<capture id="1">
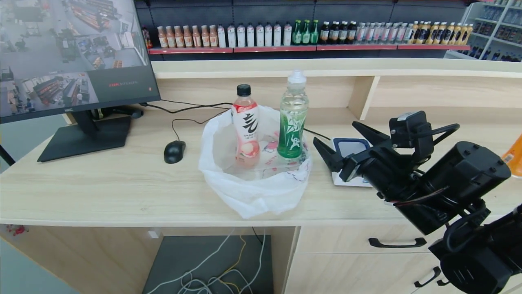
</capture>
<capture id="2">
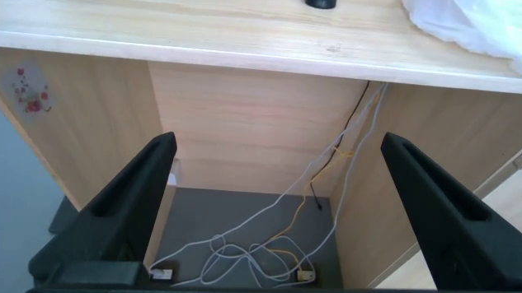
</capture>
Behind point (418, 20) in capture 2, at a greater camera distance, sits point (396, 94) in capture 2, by 0.41m.
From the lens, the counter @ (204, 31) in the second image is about 0.33m away.
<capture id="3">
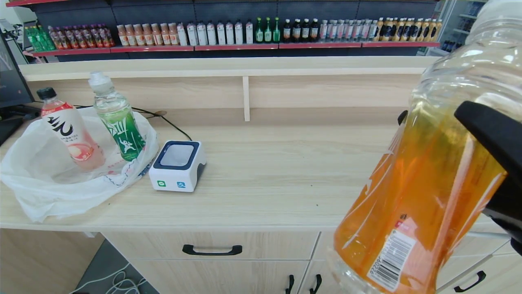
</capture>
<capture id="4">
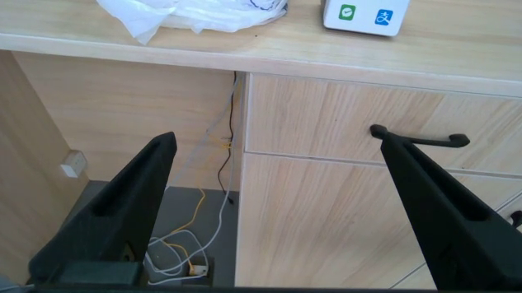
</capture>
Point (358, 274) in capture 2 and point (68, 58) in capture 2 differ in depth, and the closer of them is point (68, 58) in capture 2.
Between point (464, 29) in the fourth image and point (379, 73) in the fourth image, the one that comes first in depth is point (379, 73) in the fourth image.
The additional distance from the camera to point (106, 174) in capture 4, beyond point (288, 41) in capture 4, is 1.00m.
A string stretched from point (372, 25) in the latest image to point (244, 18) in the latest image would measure 0.16m.
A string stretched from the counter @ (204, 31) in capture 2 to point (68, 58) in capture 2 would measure 0.36m.
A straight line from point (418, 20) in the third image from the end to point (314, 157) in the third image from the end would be 0.79m long.
